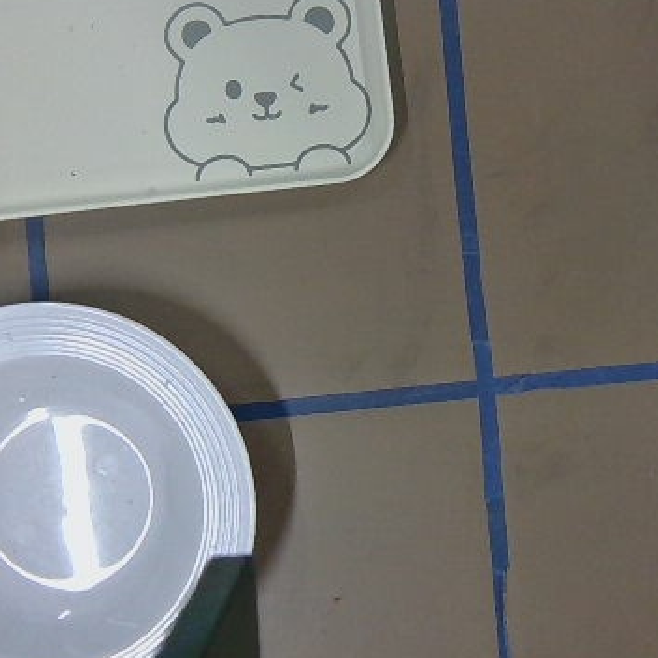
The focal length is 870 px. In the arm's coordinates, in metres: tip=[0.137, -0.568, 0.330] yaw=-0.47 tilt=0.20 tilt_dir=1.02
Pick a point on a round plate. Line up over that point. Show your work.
Round plate: at (49, 472)
Going straight down, the gripper lands at: (466, 412)
Error right in the image ≈ -0.232 m
Error up in the image ≈ -0.027 m
Image right, in the arm's axes = (cos(yaw), sin(yaw)) = (cos(-0.47), sin(-0.47)) = (0.892, -0.453)
Image up, in the arm's axes = (-sin(yaw), cos(yaw)) = (0.453, 0.892)
Move = error right × image right + error up × image up = -0.232 × (0.892, -0.453) + (-0.027) × (0.453, 0.892) = (-0.219, 0.081) m
Goal = tip + move = (0.137, -0.568) + (-0.219, 0.081) = (-0.082, -0.487) m
Length of the move = √((-0.219)² + 0.081²) = 0.233 m
Lined up before the move (within 0.02 m)? 0.233 ≥ 0.02, so no
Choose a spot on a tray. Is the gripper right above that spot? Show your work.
Tray: at (116, 4)
Going straight down, the gripper lands at: (466, 412)
Error right in the image ≈ -0.192 m
Error up in the image ≈ 0.233 m
Image right, in the arm's axes = (cos(yaw), sin(yaw)) = (cos(-0.47), sin(-0.47)) = (0.892, -0.453)
Image up, in the arm's axes = (-sin(yaw), cos(yaw)) = (0.453, 0.892)
Move = error right × image right + error up × image up = -0.192 × (0.892, -0.453) + 0.233 × (0.453, 0.892) = (-0.066, 0.295) m
Goal = tip + move = (0.137, -0.568) + (-0.066, 0.295) = (0.071, -0.273) m
Length of the move = √((-0.066)² + 0.295²) = 0.302 m
Lined up (within 0.02 m)? 0.302 ≥ 0.02, so no
